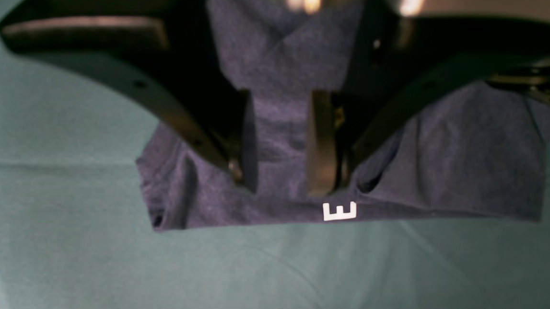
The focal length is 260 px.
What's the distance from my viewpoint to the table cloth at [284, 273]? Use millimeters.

292mm.

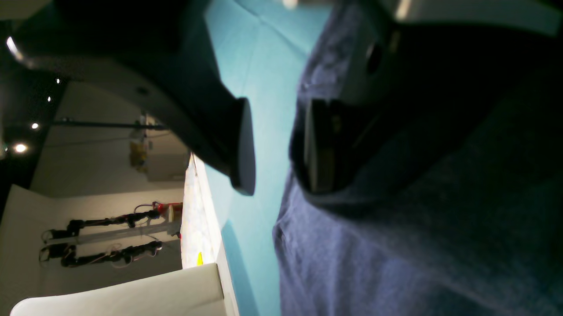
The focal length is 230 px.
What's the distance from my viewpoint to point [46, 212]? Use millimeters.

2739mm.

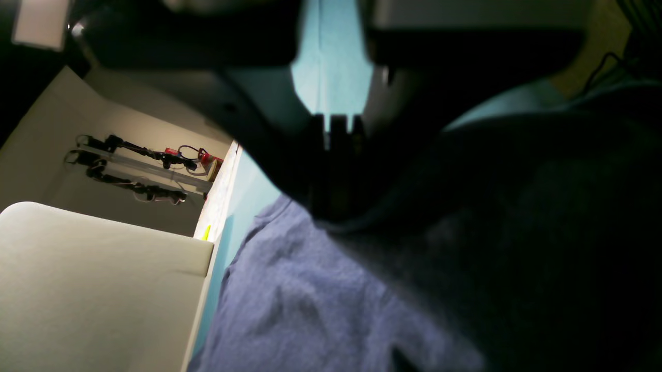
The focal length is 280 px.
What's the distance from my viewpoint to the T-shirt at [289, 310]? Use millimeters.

217mm.

